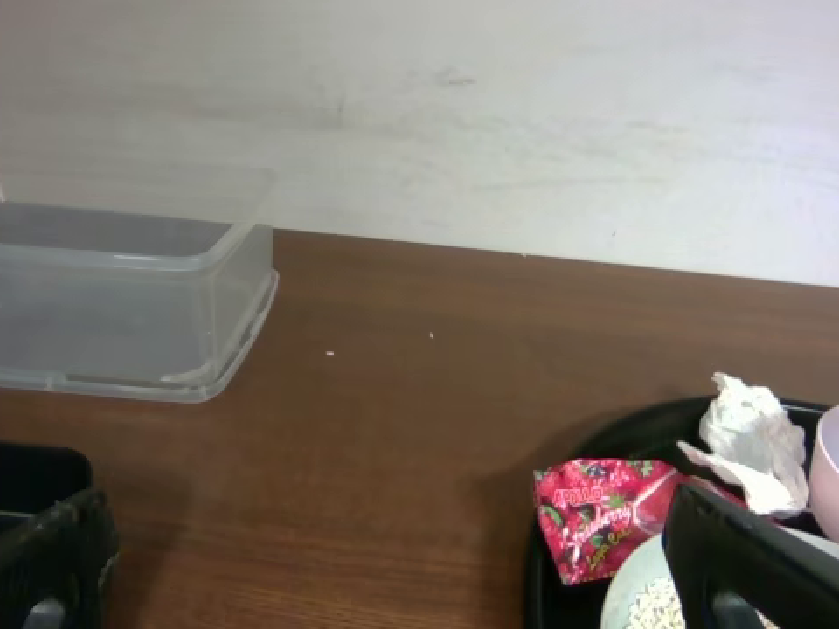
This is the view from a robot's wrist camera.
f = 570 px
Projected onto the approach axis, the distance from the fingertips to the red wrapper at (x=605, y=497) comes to 6.2 in.
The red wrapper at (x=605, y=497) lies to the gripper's right.
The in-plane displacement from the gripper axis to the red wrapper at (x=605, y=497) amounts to 4.4 in right and 5.7 in down.
